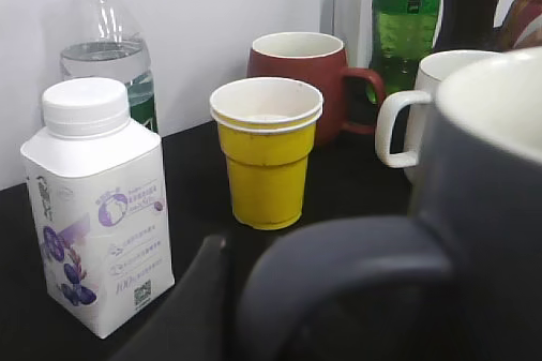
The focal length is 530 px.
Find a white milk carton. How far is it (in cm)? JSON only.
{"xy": [99, 206], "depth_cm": 24.1}
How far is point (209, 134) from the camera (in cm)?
46.8
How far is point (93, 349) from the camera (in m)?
0.255
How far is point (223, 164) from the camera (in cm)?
41.6
